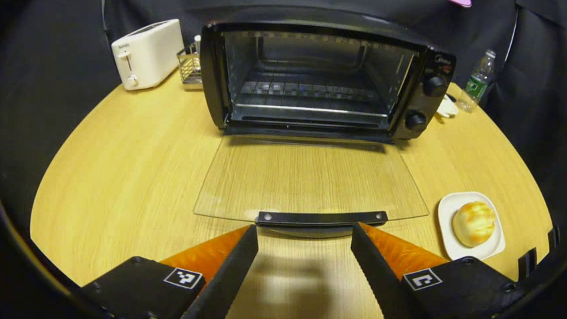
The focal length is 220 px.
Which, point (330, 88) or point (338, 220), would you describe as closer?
point (338, 220)

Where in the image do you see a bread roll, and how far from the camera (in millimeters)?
(473,223), 172 millimeters

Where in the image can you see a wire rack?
(190,66)

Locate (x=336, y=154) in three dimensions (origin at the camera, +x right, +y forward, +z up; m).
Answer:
(0.074, 0.294, 0.007)

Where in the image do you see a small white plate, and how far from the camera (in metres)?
(451, 208), 0.220 metres

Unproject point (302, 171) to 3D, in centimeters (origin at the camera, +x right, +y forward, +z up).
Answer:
(2.4, 27.5, -1.8)

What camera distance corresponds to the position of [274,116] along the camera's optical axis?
0.292 meters

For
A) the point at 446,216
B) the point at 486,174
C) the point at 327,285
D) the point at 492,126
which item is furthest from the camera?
the point at 492,126

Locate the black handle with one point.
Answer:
(322, 218)

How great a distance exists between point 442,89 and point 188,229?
366 millimetres

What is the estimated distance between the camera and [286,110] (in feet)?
0.970

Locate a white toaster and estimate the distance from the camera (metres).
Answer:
(147,53), 0.339 metres

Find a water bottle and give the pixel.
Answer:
(478,74)

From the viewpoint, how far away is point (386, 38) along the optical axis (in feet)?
0.604

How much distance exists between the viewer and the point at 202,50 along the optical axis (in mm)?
206

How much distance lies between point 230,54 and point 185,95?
20.8 cm

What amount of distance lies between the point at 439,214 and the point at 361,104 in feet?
0.721

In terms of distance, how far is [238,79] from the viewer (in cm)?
29.1

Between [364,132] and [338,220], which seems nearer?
[338,220]

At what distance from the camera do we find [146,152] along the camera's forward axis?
0.289 metres

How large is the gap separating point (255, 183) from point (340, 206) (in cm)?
10.7

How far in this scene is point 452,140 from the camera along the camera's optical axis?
31.7cm

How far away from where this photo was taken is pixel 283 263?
7.68 inches
